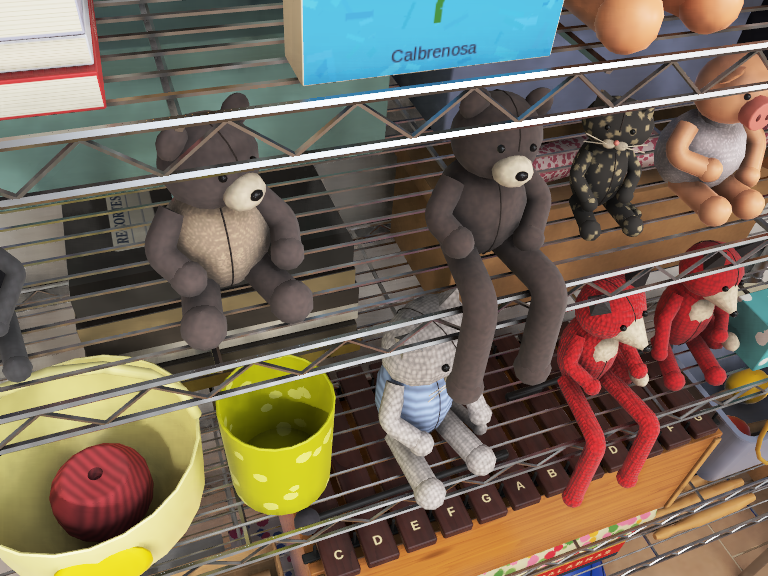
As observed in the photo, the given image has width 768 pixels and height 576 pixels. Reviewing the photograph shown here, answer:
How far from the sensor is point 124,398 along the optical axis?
0.695 meters

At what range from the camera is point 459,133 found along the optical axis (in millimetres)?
390

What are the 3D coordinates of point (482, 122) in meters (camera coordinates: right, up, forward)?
(0.066, 0.111, 0.455)

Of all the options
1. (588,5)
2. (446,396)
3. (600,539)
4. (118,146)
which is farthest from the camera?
(600,539)

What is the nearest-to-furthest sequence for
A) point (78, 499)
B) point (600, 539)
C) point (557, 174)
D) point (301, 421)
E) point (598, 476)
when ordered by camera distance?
point (78, 499)
point (301, 421)
point (557, 174)
point (598, 476)
point (600, 539)

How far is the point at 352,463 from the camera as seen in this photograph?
883mm

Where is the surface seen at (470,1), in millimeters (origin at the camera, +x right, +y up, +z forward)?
(45, 149, 351)

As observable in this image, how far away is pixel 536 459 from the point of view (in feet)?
2.971

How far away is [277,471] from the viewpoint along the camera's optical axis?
613 millimetres

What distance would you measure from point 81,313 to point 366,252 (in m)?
0.506

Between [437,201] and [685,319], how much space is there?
1.544 ft

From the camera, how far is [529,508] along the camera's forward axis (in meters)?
0.904

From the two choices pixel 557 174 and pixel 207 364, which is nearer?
pixel 207 364

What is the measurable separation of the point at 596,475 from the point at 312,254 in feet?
1.620

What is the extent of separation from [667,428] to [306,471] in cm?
57.4

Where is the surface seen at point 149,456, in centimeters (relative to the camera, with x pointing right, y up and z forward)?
(-24.5, -17.6, 70.6)

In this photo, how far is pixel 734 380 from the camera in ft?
4.126

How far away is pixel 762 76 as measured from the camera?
0.545m

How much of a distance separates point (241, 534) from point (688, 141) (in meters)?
0.916

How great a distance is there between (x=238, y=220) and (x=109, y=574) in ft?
1.068

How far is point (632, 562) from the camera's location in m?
1.820

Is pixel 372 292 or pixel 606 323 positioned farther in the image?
pixel 372 292
